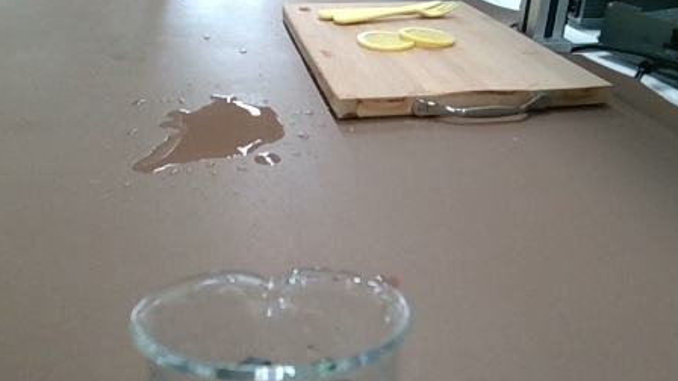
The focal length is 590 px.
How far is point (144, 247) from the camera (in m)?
0.304
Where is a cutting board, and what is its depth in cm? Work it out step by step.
Position in the image: (494, 65)
Edges: (306, 60), (568, 60)
Apparent size = 568 - 306 = 262 px
Actual size ≈ 24.7 cm
Distance from the camera = focal length * actual size / apparent size = 590 * 24.7 / 262 = 55.6 cm
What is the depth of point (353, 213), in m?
0.337
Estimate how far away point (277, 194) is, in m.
0.354
